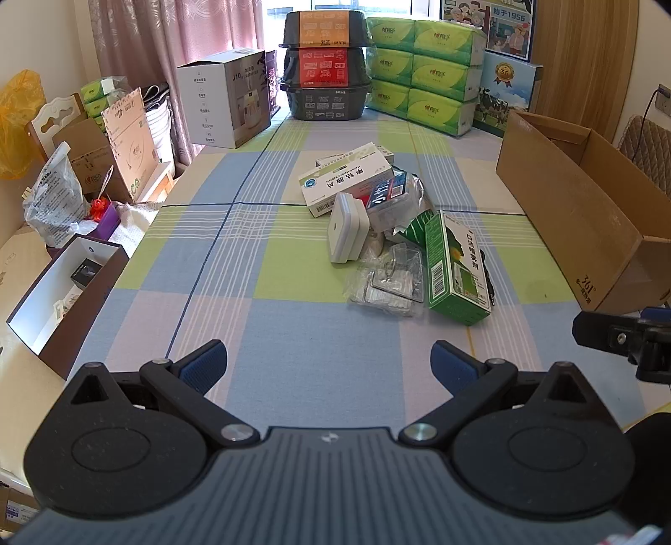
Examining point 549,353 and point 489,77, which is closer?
point 549,353

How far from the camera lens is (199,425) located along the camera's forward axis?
6.1cm

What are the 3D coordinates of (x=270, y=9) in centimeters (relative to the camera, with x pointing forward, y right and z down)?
(110.9, -29.3, -125.2)

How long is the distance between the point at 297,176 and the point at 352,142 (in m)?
0.157

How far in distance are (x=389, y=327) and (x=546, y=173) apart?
0.307 meters

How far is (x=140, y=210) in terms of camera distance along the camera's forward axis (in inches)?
34.88

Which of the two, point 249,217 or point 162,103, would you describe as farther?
point 162,103

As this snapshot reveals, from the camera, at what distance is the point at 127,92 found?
3.211 feet

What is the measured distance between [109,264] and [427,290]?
2.115 ft

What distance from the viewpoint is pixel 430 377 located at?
248 millimetres

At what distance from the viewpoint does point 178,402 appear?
0.069m

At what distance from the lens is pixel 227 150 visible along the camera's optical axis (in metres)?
0.553

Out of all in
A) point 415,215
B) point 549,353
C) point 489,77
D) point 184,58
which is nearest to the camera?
point 549,353

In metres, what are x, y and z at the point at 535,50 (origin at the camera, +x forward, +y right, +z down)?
(0.542, 0.542, -0.576)

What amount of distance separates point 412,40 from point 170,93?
50.68 inches

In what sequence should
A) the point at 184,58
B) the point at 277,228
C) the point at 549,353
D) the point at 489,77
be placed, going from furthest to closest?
the point at 184,58
the point at 489,77
the point at 277,228
the point at 549,353

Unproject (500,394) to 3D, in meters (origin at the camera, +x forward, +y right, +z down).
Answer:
(0.076, 0.049, 0.036)

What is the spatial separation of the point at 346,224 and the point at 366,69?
54.4cm

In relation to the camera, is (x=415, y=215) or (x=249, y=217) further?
(x=249, y=217)

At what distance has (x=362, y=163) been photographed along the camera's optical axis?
39.8cm

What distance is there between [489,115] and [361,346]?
2.091 feet

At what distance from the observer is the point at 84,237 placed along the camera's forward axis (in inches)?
25.39

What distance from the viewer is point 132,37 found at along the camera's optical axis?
1.058m
